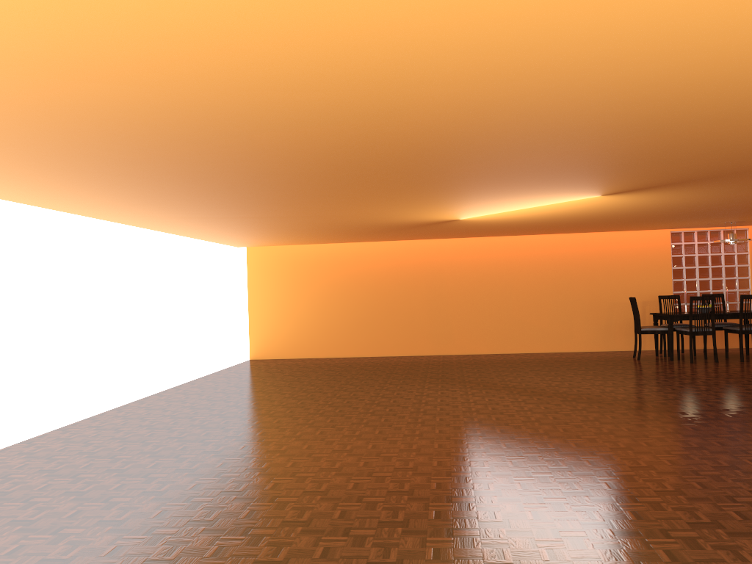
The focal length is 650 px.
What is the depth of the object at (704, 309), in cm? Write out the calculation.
Edge pixels: (689, 308), (721, 309)
Physical span ≈ 41.8 cm
Apparent span = √((721 - 689)² + (309 - 308)²) = 32 px
Depth = focal length · physical span / apparent span = 650 · 41.8 / 32 = 849.1 cm
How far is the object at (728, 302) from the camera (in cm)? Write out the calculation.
Edge pixels: (728, 289), (728, 311)
Physical span ≈ 27.9 cm
Apparent span = 311 - 289 = 22 px
Depth = focal length · physical span / apparent span = 650 · 27.9 / 22 = 824.3 cm
